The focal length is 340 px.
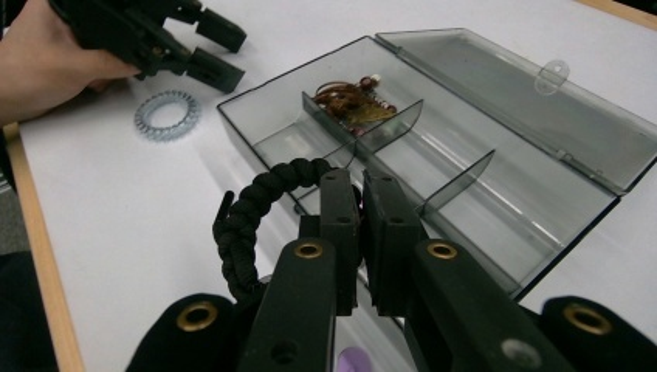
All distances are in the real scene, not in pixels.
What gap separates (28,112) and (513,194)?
35.8 cm

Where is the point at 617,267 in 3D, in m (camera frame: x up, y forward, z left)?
(-0.045, 0.182, -0.158)

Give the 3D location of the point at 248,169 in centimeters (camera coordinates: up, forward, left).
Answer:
(1.1, 23.2, 5.5)

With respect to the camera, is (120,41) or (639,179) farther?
(120,41)

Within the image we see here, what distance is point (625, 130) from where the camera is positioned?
9.37 inches

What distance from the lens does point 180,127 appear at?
25.2cm

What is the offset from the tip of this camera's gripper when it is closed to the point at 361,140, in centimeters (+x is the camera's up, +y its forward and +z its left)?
(3.5, 10.0, -1.3)

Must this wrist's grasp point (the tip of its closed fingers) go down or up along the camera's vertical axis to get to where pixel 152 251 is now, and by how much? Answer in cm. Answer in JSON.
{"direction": "down", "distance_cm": 3.3}

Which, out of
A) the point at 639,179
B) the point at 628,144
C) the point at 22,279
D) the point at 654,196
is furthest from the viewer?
the point at 22,279

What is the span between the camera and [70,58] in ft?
0.76

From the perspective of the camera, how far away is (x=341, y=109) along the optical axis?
0.23 meters

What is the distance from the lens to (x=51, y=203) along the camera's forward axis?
224 millimetres

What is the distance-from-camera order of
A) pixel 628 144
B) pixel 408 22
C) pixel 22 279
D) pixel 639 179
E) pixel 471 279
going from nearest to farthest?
pixel 471 279 < pixel 639 179 < pixel 628 144 < pixel 22 279 < pixel 408 22

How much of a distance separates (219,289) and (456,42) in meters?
0.29

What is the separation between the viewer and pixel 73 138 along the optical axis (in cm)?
25.9

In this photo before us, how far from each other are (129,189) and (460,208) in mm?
217

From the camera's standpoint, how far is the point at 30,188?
0.23 m

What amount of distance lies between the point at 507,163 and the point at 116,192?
10.00 inches

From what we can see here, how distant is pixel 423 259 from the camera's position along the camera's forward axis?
6.7 cm

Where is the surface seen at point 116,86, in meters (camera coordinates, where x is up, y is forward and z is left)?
(0.087, 0.293, 0.185)

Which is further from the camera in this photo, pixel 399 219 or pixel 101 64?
pixel 101 64

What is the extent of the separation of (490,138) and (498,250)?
2.59 inches

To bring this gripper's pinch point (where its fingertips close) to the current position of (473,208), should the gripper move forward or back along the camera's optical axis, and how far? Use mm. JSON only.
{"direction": "forward", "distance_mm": 92}

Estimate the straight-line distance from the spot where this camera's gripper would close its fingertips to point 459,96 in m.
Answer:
0.13

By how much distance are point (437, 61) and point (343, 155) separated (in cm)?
14.9

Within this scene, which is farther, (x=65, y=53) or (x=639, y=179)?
(x=65, y=53)

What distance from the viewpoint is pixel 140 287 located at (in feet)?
0.61
